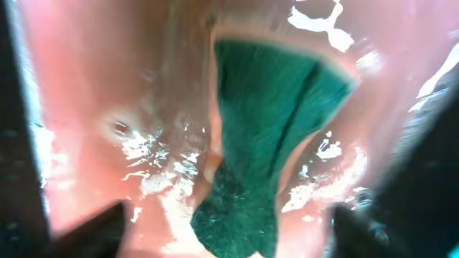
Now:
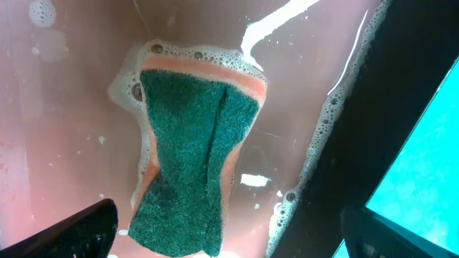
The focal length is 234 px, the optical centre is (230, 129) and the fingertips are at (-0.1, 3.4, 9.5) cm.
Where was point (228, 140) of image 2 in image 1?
[307, 126]
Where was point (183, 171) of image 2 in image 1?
[256, 162]
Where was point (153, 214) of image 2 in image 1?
[216, 207]
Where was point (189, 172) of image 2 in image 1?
[262, 163]
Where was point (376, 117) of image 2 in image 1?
out of view
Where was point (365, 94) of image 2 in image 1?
out of view
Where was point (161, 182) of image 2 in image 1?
[224, 172]
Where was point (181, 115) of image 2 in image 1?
[262, 93]
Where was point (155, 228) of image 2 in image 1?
[214, 223]
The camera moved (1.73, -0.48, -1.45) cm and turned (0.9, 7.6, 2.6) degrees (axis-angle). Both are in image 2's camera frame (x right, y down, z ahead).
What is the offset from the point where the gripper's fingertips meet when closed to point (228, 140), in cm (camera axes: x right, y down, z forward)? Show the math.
In image 1: (307, 126)
Lens distortion: small
Corrected for the turn = (307, 126) rotated by (-0.9, -7.6, -2.6) degrees = (274, 127)
Parallax in x = 274 - 228 = 46 px
Pixels from centre = 274 - 230 = 44 px
Depth = (focal length * move right - pixels from centre * move ahead) / parallax = (234 * 1.73 - 44 * (-1.45)) / 46 = (404.82 - (-63.8)) / 46 = 468.62 / 46 = 10.2 cm
Right of the camera = (x - centre x) * depth / focal length = (228 - 230) * 10.2 / 234 = -0.1 cm
Down from the camera = (y - centre y) * depth / focal length = (140 - 129) * 10.2 / 234 = 0.5 cm
From the fingertips = (right, down, depth) - fingertips = (-0.1, 0.5, 10.2) - (-0.1, 3.4, 9.5) = (0.0, -2.9, 0.7) cm
Between the fingers? no
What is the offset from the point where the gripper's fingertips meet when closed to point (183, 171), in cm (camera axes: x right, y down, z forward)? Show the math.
In image 1: (256, 162)
Lens distortion: small
Corrected for the turn = (256, 162) rotated by (-0.9, -7.6, -2.6) degrees = (226, 165)
Parallax in x = 226 - 183 = 43 px
Pixels from centre = 226 - 230 = -4 px
Depth = (focal length * move right - pixels from centre * move ahead) / parallax = (234 * 1.73 - (-4) * (-1.45)) / 43 = (404.82 - 5.8) / 43 = 399.02 / 43 = 9.3 cm
Right of the camera = (x - centre x) * depth / focal length = (183 - 230) * 9.3 / 234 = -1.9 cm
Down from the camera = (y - centre y) * depth / focal length = (171 - 129) * 9.3 / 234 = 1.7 cm
From the fingertips = (right, down, depth) - fingertips = (-1.9, 1.7, 9.3) - (-0.1, 3.4, 9.5) = (-1.8, -1.7, -0.2) cm
Between the fingers? maybe
